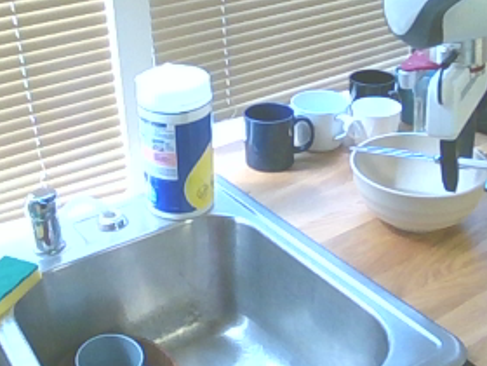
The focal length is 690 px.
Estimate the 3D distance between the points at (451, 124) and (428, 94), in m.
0.044
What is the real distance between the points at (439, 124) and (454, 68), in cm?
7.4
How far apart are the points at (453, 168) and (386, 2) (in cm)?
26.3
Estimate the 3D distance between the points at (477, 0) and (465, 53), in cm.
13.2
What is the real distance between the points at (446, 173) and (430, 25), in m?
0.262
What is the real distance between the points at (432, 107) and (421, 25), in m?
0.145
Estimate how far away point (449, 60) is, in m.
0.833
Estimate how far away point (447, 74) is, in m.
0.831
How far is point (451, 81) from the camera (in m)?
0.817
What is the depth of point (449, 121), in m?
0.822
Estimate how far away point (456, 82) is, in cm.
81.9
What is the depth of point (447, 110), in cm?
82.0
